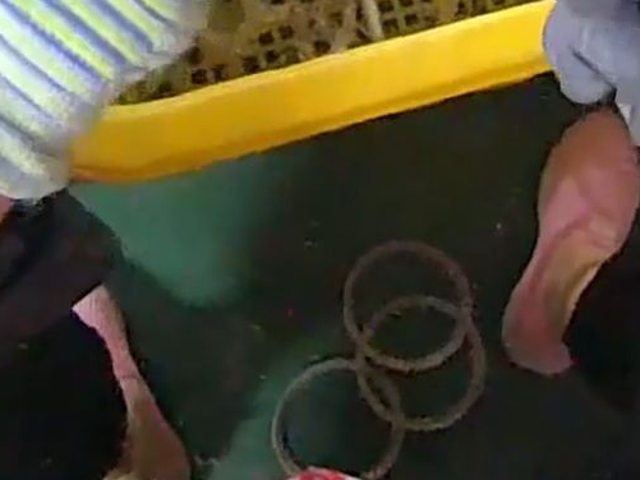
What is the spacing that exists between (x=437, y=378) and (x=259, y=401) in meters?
0.16

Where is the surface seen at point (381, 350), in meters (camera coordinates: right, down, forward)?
(0.054, 0.097, 0.802)

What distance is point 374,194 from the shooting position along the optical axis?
0.80 meters

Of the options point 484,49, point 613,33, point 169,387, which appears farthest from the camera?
point 169,387

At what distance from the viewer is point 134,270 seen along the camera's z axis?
765 millimetres

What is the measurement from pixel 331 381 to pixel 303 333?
0.05 metres

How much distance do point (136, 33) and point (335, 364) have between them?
592mm

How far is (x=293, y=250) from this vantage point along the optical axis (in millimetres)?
798

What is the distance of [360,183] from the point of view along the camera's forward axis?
2.616ft

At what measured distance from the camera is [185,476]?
2.510ft

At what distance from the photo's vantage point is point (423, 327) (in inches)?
31.80

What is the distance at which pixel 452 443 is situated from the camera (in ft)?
2.68

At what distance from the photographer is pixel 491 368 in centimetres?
80.4

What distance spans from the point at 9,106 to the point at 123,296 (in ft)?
1.74

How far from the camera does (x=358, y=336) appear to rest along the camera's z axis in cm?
80.2

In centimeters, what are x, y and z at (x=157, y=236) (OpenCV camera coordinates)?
(-13.5, -0.3, 77.0)

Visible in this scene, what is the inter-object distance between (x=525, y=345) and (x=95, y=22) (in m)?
0.58

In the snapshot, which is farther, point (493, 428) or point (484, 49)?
point (493, 428)

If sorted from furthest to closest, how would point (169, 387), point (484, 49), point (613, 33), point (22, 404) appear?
point (169, 387)
point (22, 404)
point (484, 49)
point (613, 33)

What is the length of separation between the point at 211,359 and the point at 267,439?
84 millimetres

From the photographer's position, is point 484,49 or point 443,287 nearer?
point 484,49

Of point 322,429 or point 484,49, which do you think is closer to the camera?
point 484,49

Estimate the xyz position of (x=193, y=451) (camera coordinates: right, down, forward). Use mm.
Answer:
(-106, 177, 776)
